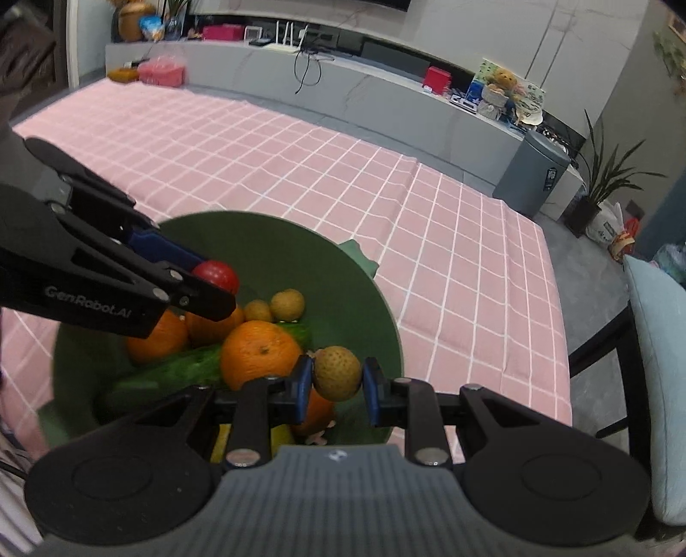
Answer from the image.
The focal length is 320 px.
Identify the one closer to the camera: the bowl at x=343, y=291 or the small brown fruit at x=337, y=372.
The small brown fruit.
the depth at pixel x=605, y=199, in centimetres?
About 138.8 centimetres.
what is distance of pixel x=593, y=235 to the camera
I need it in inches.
Around 58.2 inches.
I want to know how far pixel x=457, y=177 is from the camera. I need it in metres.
Estimated at 1.462 metres.
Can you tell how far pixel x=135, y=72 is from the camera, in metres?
It's about 1.458 metres away.
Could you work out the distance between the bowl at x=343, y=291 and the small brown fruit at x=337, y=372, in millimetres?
I'd say 78 millimetres.
